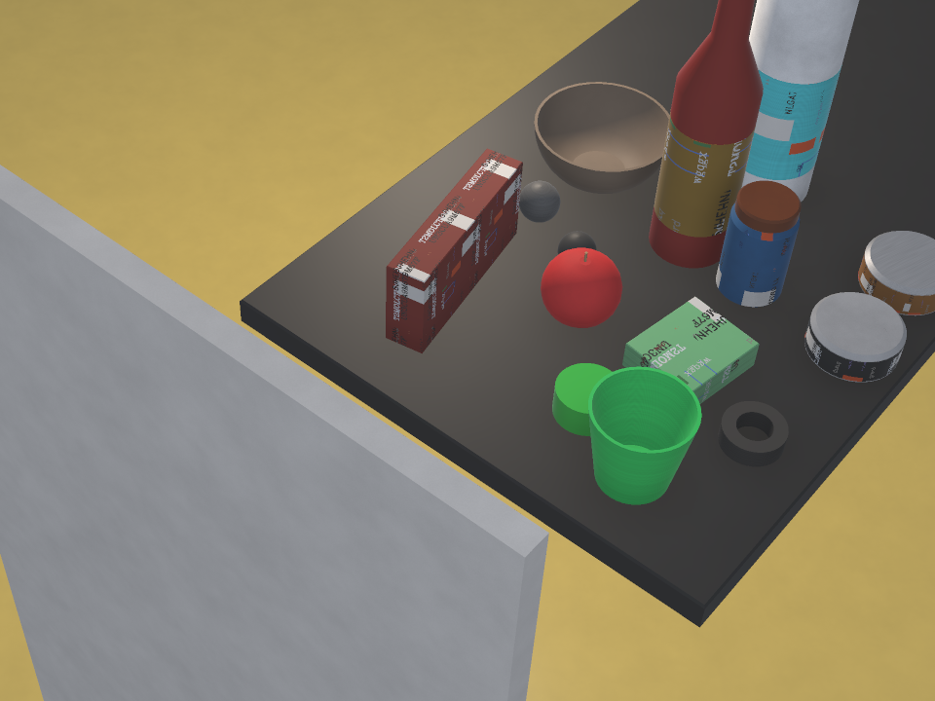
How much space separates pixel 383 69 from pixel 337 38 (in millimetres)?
124

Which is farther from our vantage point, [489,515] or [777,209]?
[777,209]

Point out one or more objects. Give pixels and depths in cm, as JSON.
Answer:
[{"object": "cup", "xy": [641, 424], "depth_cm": 131.9}, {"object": "bowl", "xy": [601, 135], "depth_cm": 159.7}]

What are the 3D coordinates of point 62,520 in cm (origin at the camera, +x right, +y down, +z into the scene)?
(-30.7, 12.9, 120.2)

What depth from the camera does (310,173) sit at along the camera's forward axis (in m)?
2.64

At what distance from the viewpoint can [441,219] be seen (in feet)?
4.55

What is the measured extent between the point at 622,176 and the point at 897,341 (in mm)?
298

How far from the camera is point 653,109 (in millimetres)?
1567

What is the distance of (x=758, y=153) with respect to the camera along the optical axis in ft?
4.93

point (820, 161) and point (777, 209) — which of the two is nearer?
point (777, 209)

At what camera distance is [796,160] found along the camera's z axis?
150.3 centimetres

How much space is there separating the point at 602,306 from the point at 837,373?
0.21m

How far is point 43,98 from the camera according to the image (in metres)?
2.75

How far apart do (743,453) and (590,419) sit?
0.15m

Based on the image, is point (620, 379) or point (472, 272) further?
point (472, 272)

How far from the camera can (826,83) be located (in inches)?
56.79

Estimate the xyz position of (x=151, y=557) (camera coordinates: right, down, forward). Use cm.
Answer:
(-22.5, 14.7, 112.5)

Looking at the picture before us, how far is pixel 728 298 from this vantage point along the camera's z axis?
1.45 meters
